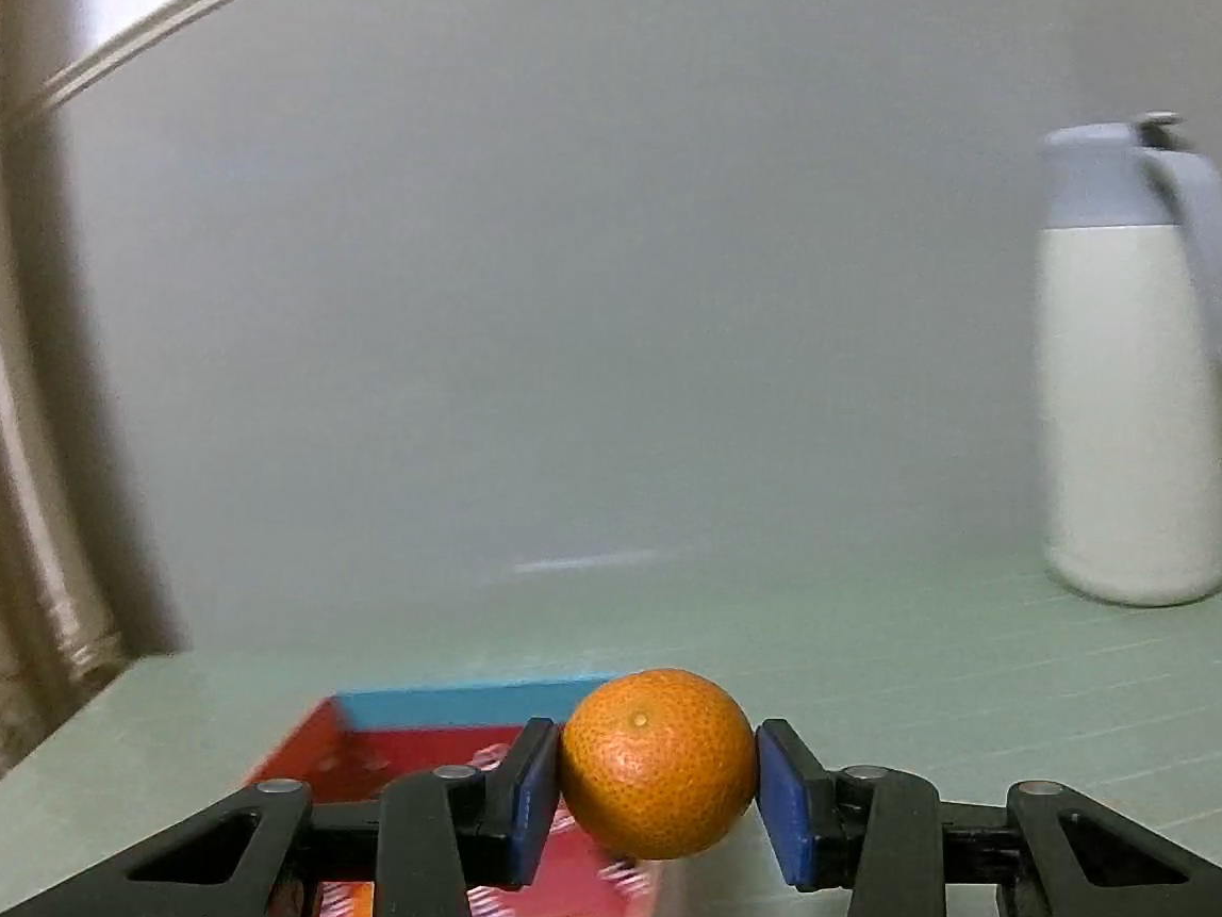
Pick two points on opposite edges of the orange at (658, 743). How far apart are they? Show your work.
Physical size ≈ 3.4 cm
Edges: (658, 670), (658, 858)
Size in the image = 858 − 670 = 188 px
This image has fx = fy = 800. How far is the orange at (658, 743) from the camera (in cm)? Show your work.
Distance from the camera = focal length × physical size / size in the image = 800 × 3.4 / 188 = 14.5 cm
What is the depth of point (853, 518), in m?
0.530
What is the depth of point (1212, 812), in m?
0.237
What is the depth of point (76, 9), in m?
0.477
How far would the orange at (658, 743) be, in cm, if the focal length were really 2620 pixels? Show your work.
Distance from the camera = focal length × physical size / size in the image = 2620 × 3.4 / 188 = 47.4 cm
